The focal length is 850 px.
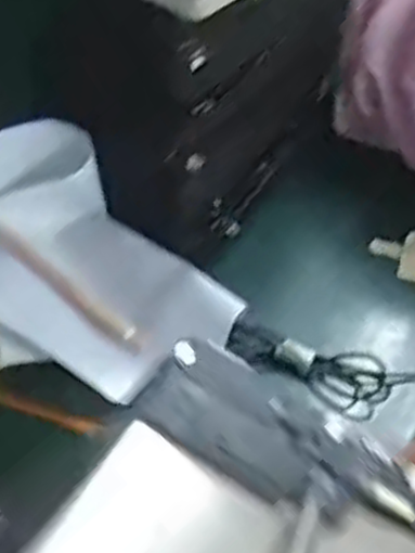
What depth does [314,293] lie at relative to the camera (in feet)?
2.47

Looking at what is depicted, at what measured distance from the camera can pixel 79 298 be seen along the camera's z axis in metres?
0.55

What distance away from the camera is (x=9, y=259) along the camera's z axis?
55.2 cm

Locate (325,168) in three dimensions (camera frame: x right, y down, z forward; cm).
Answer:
(9.5, -8.7, 71.5)

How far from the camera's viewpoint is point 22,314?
51.6cm

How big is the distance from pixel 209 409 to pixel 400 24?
1.529 feet

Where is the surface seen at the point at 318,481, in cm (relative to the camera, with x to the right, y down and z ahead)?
(3.4, 6.3, 26.4)

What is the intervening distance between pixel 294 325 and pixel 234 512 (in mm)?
504

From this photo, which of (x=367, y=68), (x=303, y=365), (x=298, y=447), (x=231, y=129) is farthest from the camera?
(x=367, y=68)

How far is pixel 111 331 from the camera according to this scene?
0.54 meters

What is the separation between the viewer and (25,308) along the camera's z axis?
52.1cm

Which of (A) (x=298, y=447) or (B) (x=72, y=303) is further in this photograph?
(B) (x=72, y=303)

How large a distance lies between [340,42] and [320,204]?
0.421 ft

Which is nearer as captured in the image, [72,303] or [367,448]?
[367,448]

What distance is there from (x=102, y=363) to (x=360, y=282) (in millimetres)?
309

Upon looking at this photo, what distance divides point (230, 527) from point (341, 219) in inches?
19.67

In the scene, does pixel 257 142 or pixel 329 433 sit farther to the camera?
pixel 257 142

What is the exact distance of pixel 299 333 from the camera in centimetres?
76.3

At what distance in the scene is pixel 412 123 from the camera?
68.8 cm

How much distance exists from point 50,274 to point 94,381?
0.09 meters

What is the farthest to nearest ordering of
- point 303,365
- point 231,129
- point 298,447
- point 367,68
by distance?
point 367,68, point 231,129, point 303,365, point 298,447

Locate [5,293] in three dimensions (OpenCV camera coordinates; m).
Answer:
(-0.126, 0.010, 0.525)

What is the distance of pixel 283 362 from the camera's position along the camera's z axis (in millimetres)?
544
